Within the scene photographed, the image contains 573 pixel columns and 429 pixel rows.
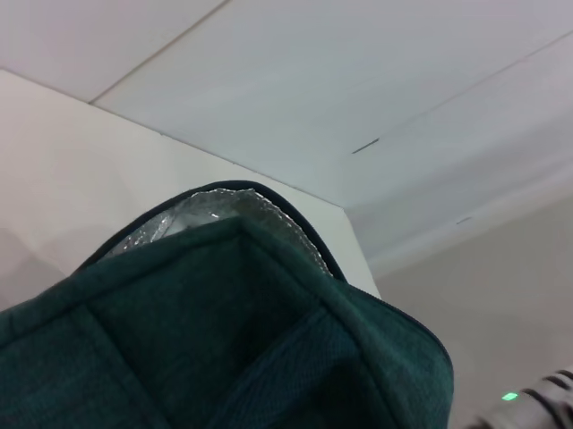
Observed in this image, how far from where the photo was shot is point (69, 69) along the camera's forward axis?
427 millimetres

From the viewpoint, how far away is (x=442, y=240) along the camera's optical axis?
1.47 metres

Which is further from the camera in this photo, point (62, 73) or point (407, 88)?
point (407, 88)

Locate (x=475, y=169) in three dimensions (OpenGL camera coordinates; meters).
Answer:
(0.352, 0.086, -0.991)

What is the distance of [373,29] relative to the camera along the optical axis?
19.69 inches

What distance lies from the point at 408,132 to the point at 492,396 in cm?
104.7

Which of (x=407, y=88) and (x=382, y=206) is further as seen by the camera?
(x=382, y=206)

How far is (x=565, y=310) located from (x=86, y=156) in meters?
1.39

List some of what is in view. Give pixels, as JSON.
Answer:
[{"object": "bag", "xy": [225, 340]}]

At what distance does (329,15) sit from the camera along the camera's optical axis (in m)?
0.46

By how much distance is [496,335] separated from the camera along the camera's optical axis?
4.942 feet

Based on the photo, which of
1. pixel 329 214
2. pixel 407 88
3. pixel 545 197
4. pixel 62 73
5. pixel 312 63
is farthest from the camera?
pixel 545 197

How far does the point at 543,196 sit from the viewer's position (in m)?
1.36

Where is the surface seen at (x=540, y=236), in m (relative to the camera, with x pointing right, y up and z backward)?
(0.699, -0.053, -1.485)

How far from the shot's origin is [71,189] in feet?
1.35

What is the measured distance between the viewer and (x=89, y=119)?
467 mm

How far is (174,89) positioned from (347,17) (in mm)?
165

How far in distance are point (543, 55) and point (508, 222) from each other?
934 mm
